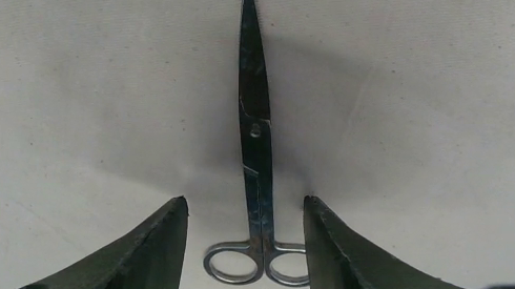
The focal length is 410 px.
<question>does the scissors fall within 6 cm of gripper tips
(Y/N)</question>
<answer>Y</answer>
